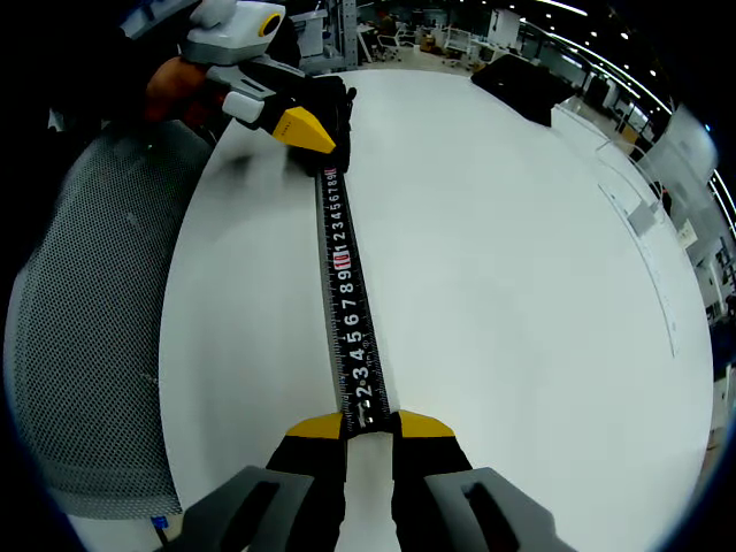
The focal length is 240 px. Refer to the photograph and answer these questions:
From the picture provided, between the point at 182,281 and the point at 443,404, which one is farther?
the point at 182,281

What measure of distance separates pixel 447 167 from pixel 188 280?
0.824 ft

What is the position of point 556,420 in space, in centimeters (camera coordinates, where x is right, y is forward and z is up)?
(12.9, 11.5, -9.0)

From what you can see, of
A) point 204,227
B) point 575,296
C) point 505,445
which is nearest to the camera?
point 505,445

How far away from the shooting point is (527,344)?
5.43 inches

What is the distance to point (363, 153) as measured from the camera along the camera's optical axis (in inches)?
8.52

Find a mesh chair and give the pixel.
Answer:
(93, 322)

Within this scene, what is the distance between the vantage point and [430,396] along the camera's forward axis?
0.13m

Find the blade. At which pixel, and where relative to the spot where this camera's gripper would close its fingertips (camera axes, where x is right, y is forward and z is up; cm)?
(345,288), offset (-1.8, 1.2, 6.4)

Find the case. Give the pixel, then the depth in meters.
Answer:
[335, 97], 0.158 meters

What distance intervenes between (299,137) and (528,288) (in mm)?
209

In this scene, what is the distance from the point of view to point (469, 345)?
0.453 feet

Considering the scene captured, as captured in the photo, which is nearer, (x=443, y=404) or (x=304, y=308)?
(x=443, y=404)

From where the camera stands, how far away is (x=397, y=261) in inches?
6.31

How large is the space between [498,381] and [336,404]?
9.9cm

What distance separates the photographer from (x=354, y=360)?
0.12 metres

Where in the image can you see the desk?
(495,263)

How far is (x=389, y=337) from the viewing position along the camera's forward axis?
14.1cm

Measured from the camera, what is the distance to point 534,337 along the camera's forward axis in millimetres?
140

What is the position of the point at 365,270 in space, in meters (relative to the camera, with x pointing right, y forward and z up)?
(-0.004, 0.158, 0.014)

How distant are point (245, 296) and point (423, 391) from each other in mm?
130
